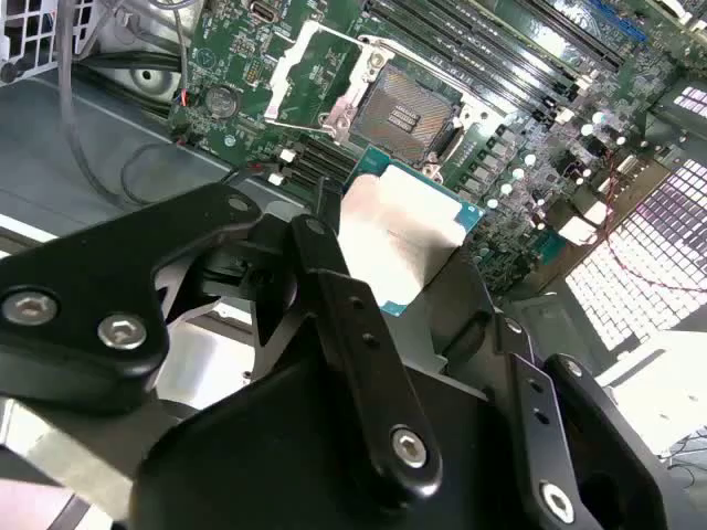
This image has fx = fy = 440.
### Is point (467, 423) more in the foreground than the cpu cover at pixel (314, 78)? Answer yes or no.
yes

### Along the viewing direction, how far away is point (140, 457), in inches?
2.3 in from the camera.

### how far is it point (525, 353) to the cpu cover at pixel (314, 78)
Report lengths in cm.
approx 23.8 cm

